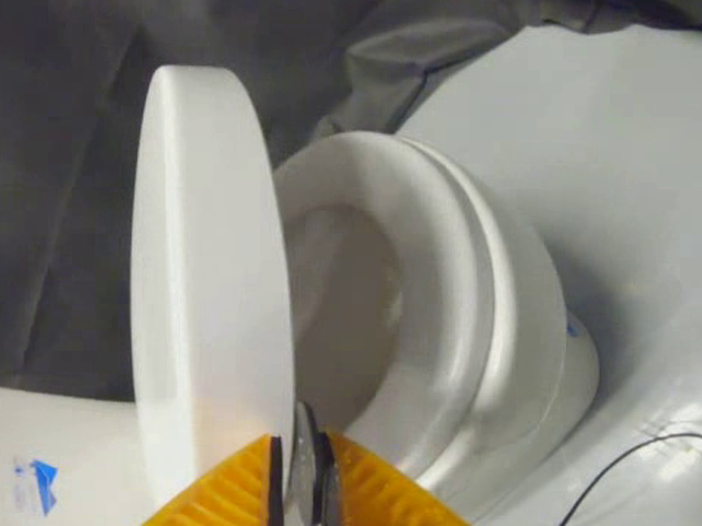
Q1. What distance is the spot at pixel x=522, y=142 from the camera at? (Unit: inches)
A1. 27

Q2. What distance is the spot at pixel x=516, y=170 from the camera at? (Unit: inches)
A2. 26

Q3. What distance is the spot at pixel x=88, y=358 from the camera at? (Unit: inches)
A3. 40

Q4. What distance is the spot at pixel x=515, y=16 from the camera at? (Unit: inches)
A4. 30

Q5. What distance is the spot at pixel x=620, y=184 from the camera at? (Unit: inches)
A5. 21

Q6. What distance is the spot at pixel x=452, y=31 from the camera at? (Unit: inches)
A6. 33

